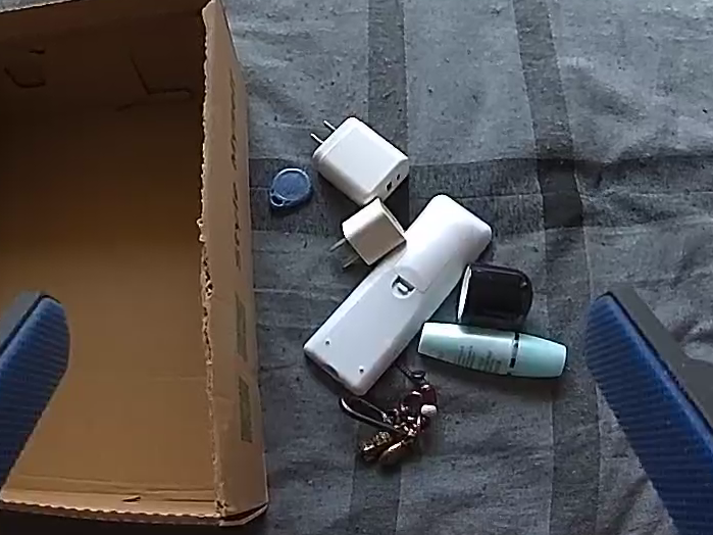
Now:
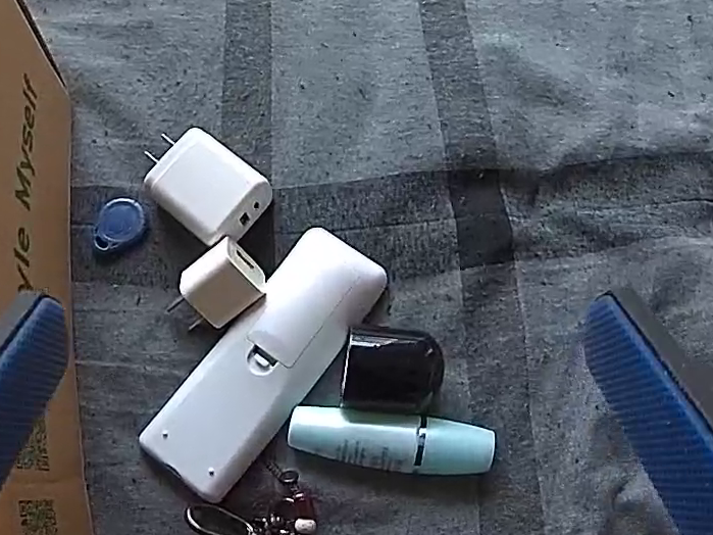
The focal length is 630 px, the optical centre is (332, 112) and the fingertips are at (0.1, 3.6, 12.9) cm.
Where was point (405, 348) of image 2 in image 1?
[507, 279]
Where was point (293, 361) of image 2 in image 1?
[425, 288]
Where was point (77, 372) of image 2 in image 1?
[254, 297]
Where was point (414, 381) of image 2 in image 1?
[512, 305]
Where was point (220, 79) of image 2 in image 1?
[366, 81]
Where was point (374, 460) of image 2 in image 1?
[481, 363]
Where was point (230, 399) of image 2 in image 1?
[378, 315]
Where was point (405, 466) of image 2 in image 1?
[502, 368]
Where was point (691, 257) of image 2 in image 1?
[711, 231]
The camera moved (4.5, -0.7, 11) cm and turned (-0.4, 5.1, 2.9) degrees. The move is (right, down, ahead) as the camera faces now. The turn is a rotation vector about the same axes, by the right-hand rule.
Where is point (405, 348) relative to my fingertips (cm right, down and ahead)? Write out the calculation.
Same point in image 1: (507, 279)
Lens distortion: small
Corrected for the turn = (507, 279) rotated by (0.4, -5.1, -2.9) degrees = (456, 263)
Parallax in y = 263 − 348 = -85 px
Pixels from centre = 263 − 112 = 151 px
Depth = (focal length × move down − pixels from centre × move ahead) / parallax = (630 × (-0.7) − 151 × 11) / (-85) = (-441 − 1661) / (-85) = -2102 / (-85) = 24.7 cm
Right of the camera ≈ 3.0 cm
Down from the camera ≈ 9.8 cm
Offset = (right, down, depth) − fingertips = (3.0, 9.8, 24.7) − (0.1, 3.6, 12.9) = (2.9, 6.2, 11.8) cm
Is that point where the fingertips would close? no
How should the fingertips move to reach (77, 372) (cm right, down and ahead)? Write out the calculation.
Same point in image 1: (254, 297)
Lens distortion: too large to triangulate
Depth ≈ 26.2 cm
Right of the camera ≈ -12.1 cm
Down from the camera ≈ 12.3 cm
Offset = (right, down, depth) − fingertips = (-12.1, 12.3, 26.2) − (0.1, 3.6, 12.9) = (-12.2, 8.7, 13.3) cm
Is that point where the fingertips would close? no
